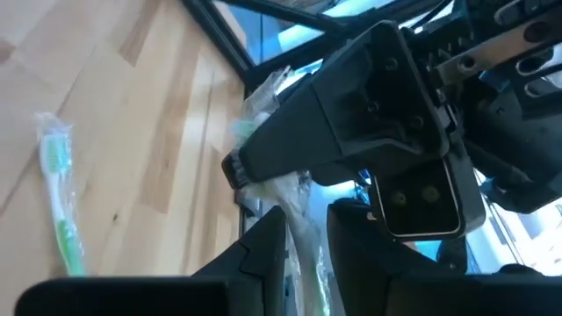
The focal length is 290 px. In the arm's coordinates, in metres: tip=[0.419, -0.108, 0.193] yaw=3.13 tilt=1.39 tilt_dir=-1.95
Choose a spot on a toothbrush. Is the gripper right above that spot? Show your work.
Toothbrush: at (55, 159)
Going straight down, the gripper lands at: (6, 301)
Error right in the image ≈ -0.031 m, ignoring height (the point only appears right of the landing spot because of the viewpoint)
Error up in the image ≈ 0.096 m
Image right, in the arm's axes = (cos(yaw), sin(yaw)) = (cos(3.13), sin(3.13)) = (-1.000, 0.012)
Image up, in the arm's axes = (-sin(yaw), cos(yaw)) = (-0.012, -1.000)
Move = error right · image right + error up · image up = -0.031 · (-1.000, 0.012) + 0.096 · (-0.012, -1.000) = (0.030, -0.096) m
Target = tip + move = (0.419, -0.108) + (0.030, -0.096) = (0.449, -0.204) m
Distance to move = √(0.030² + (-0.096)²) = 0.101 m
Lined up (within 0.02 m)? 0.101 ≥ 0.02, so no
